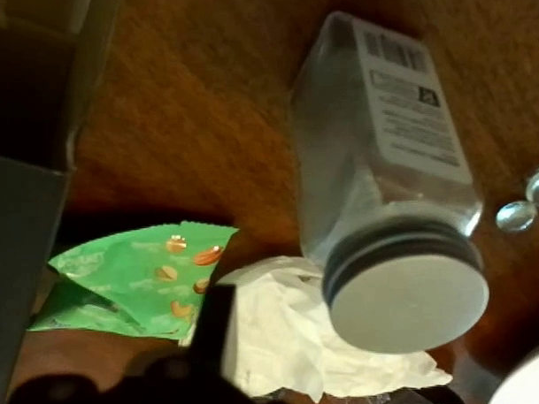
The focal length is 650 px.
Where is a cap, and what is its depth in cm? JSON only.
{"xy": [404, 280], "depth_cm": 16.4}
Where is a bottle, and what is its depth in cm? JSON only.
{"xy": [388, 194], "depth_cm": 17.0}
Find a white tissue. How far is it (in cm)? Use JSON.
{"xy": [294, 355], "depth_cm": 34.6}
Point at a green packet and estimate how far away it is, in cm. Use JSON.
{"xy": [128, 292], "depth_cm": 29.7}
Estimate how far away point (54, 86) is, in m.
0.236
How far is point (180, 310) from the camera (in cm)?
32.2
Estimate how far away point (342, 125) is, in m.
0.193
